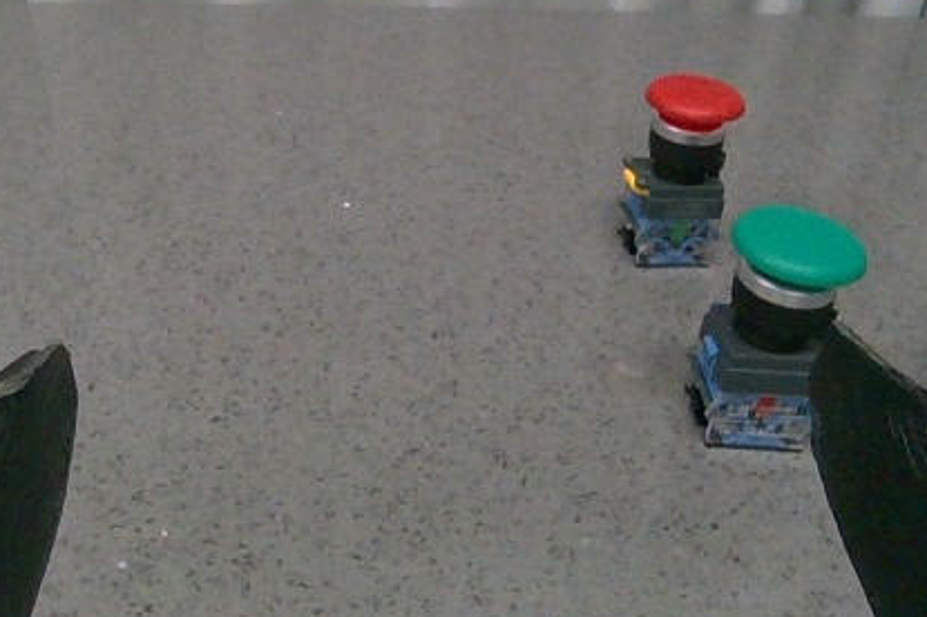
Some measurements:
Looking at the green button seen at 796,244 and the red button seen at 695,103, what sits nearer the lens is the green button.
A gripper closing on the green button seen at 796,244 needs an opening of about 3.5 cm.
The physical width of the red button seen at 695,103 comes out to 3.6 cm.
